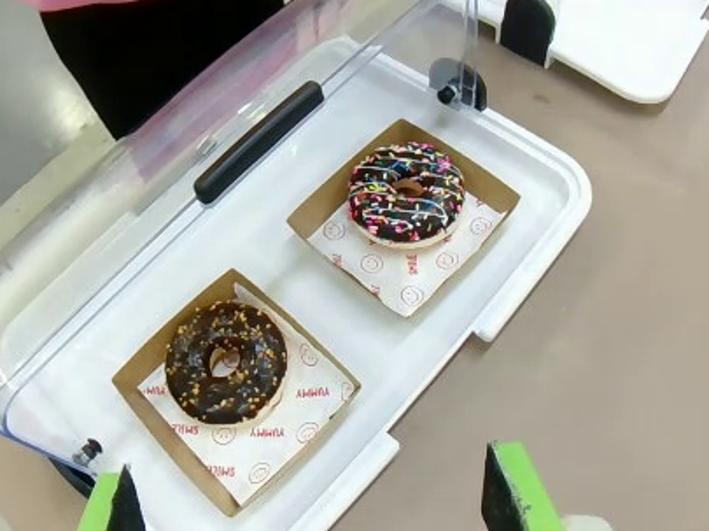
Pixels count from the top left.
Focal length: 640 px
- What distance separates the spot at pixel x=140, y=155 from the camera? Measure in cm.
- 35.3cm
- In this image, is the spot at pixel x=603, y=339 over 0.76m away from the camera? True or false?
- False
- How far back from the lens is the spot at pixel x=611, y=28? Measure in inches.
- 24.4in
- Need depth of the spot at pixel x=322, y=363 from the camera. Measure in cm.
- 46.1cm
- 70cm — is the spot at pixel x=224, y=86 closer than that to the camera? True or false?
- True
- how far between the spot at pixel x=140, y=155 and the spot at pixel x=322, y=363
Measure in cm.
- 20.2cm
